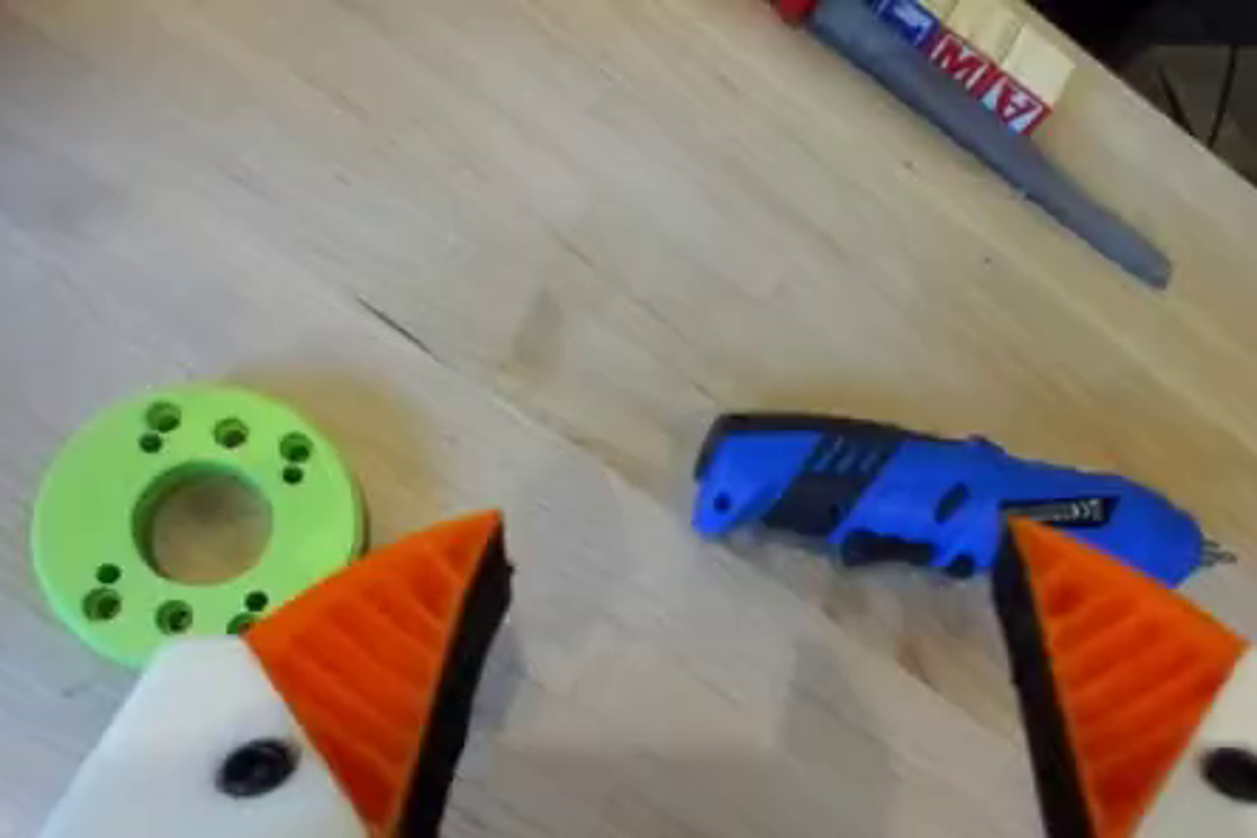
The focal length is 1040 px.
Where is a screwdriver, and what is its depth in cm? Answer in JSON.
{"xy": [898, 496], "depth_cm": 34.4}
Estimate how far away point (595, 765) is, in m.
0.347
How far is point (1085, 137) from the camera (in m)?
0.489
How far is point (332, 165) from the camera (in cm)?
36.7
